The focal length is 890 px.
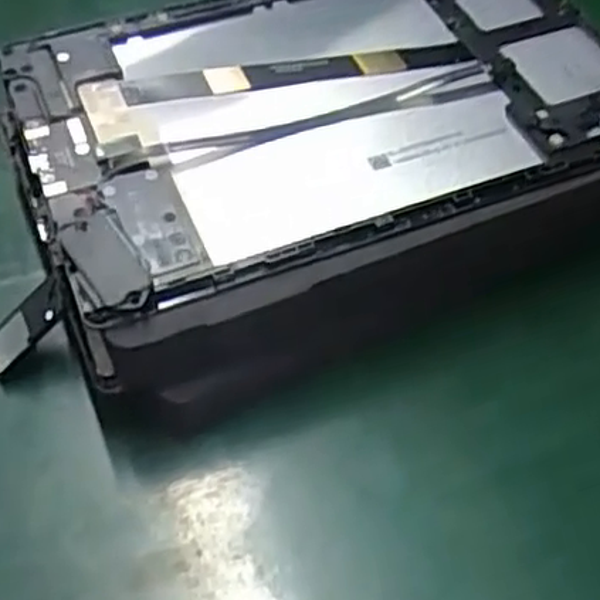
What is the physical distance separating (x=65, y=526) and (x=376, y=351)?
0.418 feet

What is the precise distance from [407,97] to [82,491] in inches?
7.57

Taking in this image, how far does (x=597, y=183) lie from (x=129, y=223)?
0.17m

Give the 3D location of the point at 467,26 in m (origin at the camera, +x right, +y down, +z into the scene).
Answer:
(0.073, -0.120, 0.383)

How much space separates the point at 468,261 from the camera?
32.8cm

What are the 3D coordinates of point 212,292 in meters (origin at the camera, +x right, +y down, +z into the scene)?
(-0.029, -0.002, 0.295)

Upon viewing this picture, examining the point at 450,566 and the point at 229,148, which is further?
the point at 229,148

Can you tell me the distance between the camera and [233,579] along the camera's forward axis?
292 mm

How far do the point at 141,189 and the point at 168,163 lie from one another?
0.68 inches

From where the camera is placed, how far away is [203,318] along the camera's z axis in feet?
0.95

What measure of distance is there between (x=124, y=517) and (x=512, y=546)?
5.13 inches

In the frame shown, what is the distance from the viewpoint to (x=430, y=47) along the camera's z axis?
1.226 feet

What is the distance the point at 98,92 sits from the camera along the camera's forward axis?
34.8 cm

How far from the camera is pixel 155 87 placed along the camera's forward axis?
347 mm

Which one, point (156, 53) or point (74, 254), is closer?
point (74, 254)

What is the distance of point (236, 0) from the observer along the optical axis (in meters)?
0.38

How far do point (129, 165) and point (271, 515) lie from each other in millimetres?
133

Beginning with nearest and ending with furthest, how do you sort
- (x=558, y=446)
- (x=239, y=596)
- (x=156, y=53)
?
(x=239, y=596)
(x=558, y=446)
(x=156, y=53)

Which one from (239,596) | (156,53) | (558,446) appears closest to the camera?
(239,596)

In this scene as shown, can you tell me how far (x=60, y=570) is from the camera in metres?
0.29

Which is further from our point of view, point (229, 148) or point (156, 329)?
point (229, 148)

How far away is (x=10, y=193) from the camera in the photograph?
38.7 cm

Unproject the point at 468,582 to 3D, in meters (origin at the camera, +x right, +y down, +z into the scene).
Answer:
(0.055, 0.092, 0.292)
